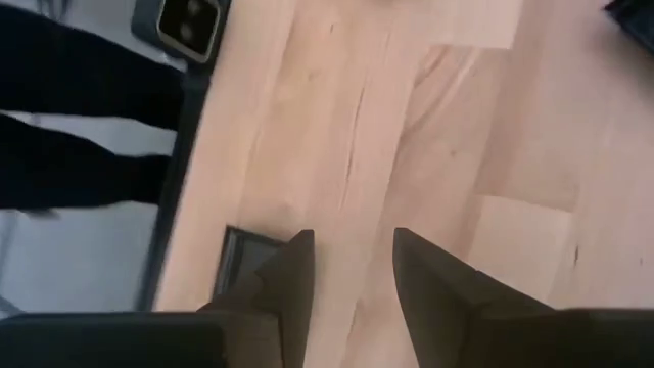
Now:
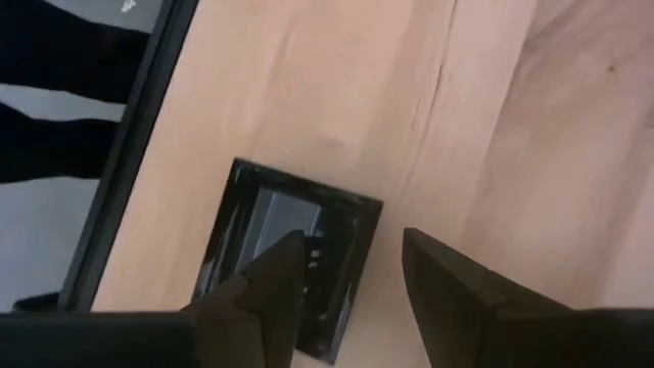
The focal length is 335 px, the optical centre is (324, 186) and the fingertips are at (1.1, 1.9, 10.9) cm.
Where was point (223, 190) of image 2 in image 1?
[221, 249]
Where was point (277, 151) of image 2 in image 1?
[254, 216]
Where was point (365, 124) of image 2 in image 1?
[307, 193]
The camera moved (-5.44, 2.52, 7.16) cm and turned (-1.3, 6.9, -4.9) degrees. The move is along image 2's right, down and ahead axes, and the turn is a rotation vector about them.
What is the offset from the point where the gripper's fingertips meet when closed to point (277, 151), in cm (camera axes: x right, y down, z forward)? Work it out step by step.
In image 1: (254, 216)
Lens distortion: small
Corrected for the turn = (254, 216) rotated by (1.3, -6.9, 4.9) degrees = (209, 201)
Parallax in x = 209 − 277 = -68 px
Pixels from centre = 209 − 324 = -115 px
Depth = (focal length × move right − pixels from centre × move ahead) ÷ parallax = (335 × (-5.44) − (-115) × 7.16) ÷ (-68) = (-1822.4 − (-823.4)) ÷ (-68) = -999 ÷ (-68) = 14.7 cm
Right of the camera = (x − centre x) × depth ÷ focal length = (277 − 324) × 14.7 ÷ 335 = -2.1 cm
Down from the camera = (y − centre y) × depth ÷ focal length = (151 − 186) × 14.7 ÷ 335 = -1.5 cm
From the fingertips = (right, down, depth) − fingertips = (-2.1, -1.5, 14.7) − (1.1, 1.9, 10.9) = (-3.2, -3.4, 3.8) cm
Would the fingertips close on that exact spot? no
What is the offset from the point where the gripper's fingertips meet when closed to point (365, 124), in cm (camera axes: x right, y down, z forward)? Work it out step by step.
In image 1: (307, 193)
Lens distortion: small
Corrected for the turn = (307, 193) rotated by (1.3, -6.9, 4.9) degrees = (266, 182)
Parallax in x = 266 − 365 = -99 px
Pixels from centre = 266 − 324 = -58 px
Depth = (focal length × move right − pixels from centre × move ahead) ÷ parallax = (335 × (-5.44) − (-58) × 7.16) ÷ (-99) = (-1822.4 − (-415.28)) ÷ (-99) = -1407.12 ÷ (-99) = 14.2 cm
Right of the camera = (x − centre x) × depth ÷ focal length = (365 − 324) × 14.2 ÷ 335 = 1.7 cm
Down from the camera = (y − centre y) × depth ÷ focal length = (124 − 186) × 14.2 ÷ 335 = -2.6 cm
From the fingertips = (right, down, depth) − fingertips = (1.7, -2.6, 14.2) − (1.1, 1.9, 10.9) = (0.6, -4.5, 3.3) cm
Would the fingertips close on that exact spot? no
